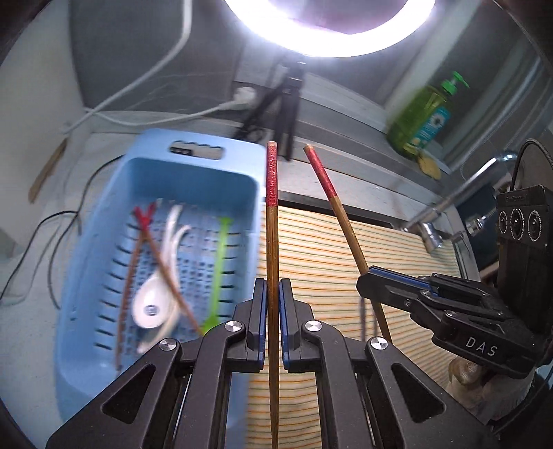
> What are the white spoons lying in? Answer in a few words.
In the blue basket
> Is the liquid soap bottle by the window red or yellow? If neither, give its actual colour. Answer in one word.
Green
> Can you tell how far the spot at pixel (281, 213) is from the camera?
Estimated at 29.0 centimeters.
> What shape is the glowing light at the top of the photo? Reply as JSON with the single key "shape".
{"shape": "ring"}
